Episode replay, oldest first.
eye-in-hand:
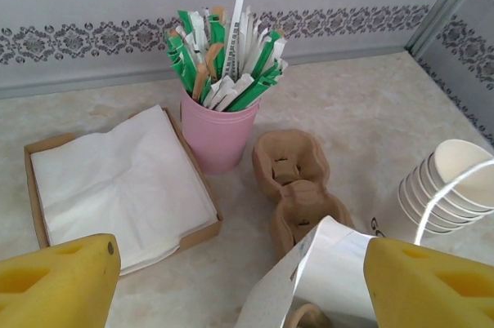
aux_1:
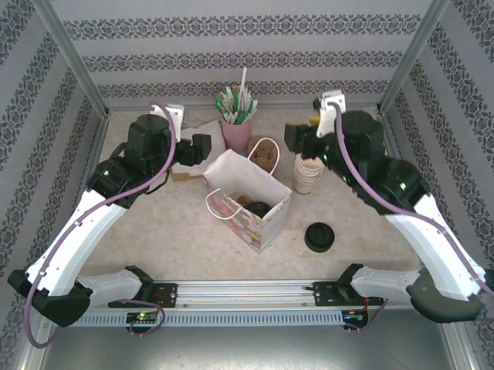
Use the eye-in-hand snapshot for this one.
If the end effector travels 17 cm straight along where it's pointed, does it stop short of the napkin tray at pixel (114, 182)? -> yes
